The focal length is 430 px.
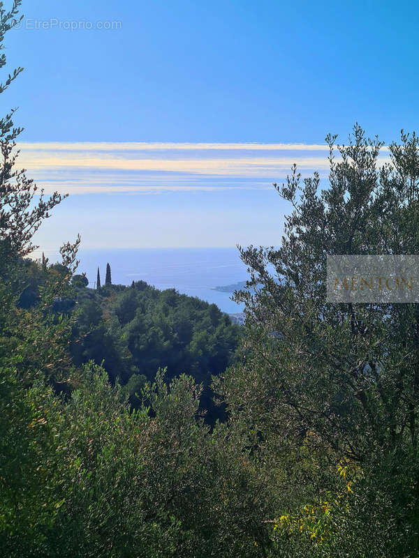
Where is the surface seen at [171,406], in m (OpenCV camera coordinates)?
(-1.09, 3.65, 12.34)

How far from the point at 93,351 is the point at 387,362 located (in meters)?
43.4

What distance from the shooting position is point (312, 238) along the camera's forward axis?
11.1 m

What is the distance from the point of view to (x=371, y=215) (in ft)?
35.1

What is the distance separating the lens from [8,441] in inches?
239

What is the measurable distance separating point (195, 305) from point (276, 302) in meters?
61.3

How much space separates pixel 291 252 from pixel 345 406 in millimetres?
4328

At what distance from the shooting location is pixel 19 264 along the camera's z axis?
352 inches

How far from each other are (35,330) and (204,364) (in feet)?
163

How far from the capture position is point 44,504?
6.48 metres

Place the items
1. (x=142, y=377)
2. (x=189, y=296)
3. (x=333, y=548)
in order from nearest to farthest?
1. (x=333, y=548)
2. (x=142, y=377)
3. (x=189, y=296)

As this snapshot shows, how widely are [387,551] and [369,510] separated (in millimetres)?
646

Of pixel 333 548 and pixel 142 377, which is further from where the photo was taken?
pixel 142 377

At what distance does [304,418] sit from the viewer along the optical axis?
9.30 m

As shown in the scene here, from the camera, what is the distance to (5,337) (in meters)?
8.14

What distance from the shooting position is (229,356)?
58.5 meters

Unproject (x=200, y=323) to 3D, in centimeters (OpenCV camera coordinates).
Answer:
(-131, 666, 6469)

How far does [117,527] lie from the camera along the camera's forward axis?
797cm

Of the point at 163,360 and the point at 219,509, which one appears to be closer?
the point at 219,509

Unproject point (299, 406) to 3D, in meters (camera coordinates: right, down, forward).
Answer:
(1.87, 2.64, 8.88)

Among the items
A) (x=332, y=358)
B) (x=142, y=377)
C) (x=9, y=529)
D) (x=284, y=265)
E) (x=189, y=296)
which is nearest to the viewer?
(x=9, y=529)

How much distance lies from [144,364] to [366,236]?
47.7 metres

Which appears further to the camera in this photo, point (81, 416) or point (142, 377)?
point (142, 377)
